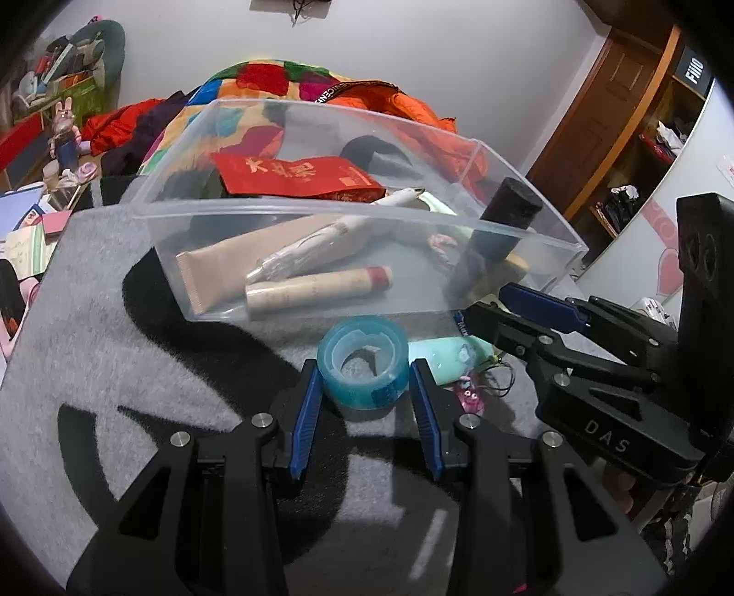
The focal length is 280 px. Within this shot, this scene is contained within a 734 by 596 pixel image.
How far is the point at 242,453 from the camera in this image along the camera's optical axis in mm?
61

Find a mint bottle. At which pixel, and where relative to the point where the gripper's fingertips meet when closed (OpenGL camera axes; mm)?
[443,355], offset (40, 4, -10)

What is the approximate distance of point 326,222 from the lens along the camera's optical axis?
0.096 m

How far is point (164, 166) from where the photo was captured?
0.278 ft

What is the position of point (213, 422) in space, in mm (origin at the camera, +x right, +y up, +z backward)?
(-65, -53, -97)

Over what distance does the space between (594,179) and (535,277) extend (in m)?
1.343

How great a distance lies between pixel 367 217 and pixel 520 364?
147mm

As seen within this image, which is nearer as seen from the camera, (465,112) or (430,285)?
(430,285)

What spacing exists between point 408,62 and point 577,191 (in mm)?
1485

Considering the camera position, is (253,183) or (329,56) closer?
(253,183)

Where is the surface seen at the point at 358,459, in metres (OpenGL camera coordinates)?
(-0.004, -0.070, -0.106)

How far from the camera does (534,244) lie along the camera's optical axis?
5.39 inches

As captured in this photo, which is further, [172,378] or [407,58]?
[407,58]

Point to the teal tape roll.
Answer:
(363, 368)

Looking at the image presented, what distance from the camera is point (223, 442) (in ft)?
0.219

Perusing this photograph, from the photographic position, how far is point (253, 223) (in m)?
0.088

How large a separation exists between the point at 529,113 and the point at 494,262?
2.364 meters

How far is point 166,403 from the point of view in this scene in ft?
0.310

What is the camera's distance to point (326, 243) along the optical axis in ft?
0.345
